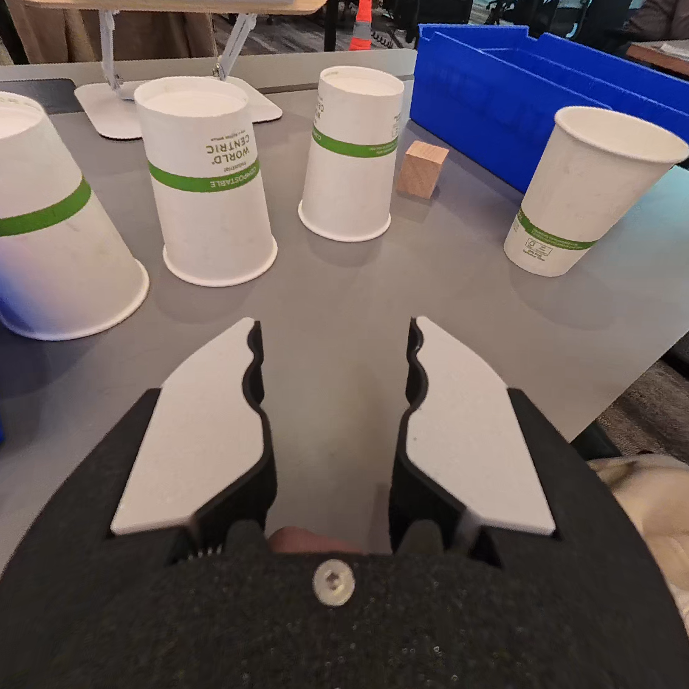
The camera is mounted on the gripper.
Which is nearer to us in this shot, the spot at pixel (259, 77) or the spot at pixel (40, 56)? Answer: the spot at pixel (259, 77)
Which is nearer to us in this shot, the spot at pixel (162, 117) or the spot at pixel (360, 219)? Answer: the spot at pixel (162, 117)
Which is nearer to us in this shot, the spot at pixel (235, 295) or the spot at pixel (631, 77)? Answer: the spot at pixel (235, 295)
